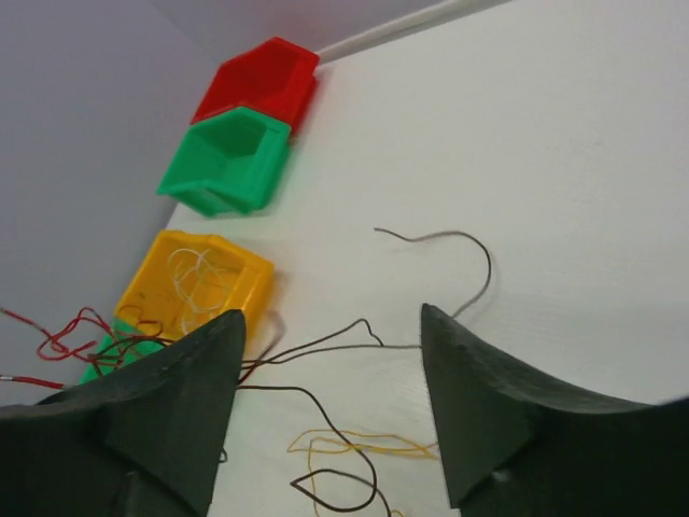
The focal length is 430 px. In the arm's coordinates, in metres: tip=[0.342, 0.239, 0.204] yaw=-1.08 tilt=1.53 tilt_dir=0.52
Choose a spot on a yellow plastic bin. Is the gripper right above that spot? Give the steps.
Yellow plastic bin: at (207, 274)
Spot straight below the gripper: (510, 427)
Offset right in the image: about -0.330 m
Offset up in the image: about 0.243 m
Image right, in the arm's axes = (cos(yaw), sin(yaw)) = (cos(-1.08), sin(-1.08)) = (0.471, -0.882)
Image up, in the arm's axes = (-sin(yaw), cos(yaw)) = (0.882, 0.471)
Move = offset right * image right + offset up * image up = -0.330 * (0.471, -0.882) + 0.243 * (0.882, 0.471) = (0.059, 0.406) m
Goal = tip + move = (0.342, 0.239) + (0.059, 0.406) = (0.401, 0.645) m
Distance to move = sqrt(0.059^2 + 0.406^2) = 0.410 m
Lined up (within 0.02 m)? 0.410 >= 0.02, so no
